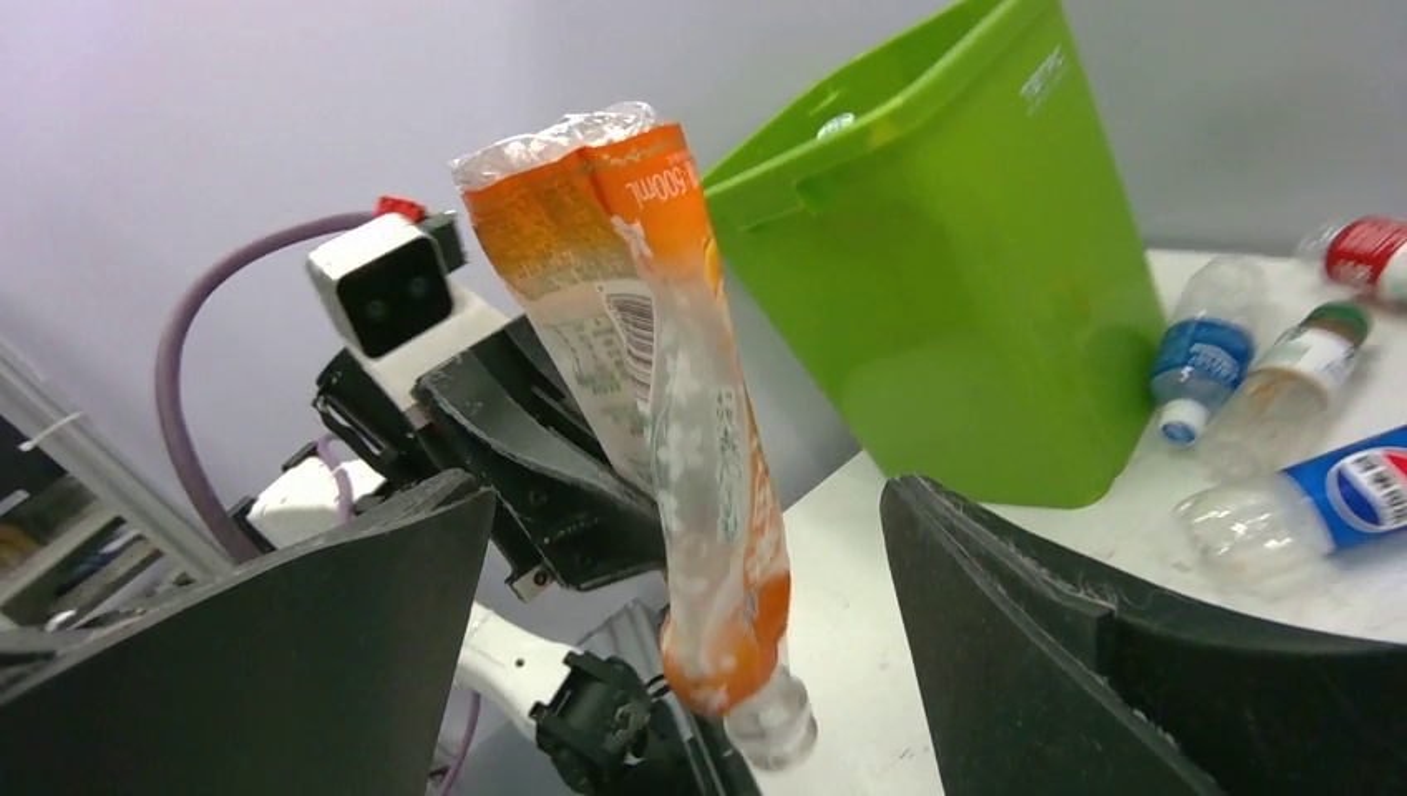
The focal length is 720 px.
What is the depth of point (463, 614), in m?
0.135
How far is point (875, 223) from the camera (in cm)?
51.0
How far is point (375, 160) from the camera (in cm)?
67.9
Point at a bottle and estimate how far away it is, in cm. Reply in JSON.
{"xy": [1208, 340], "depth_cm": 58.7}
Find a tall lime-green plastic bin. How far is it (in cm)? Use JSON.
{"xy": [929, 244], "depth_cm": 50.2}
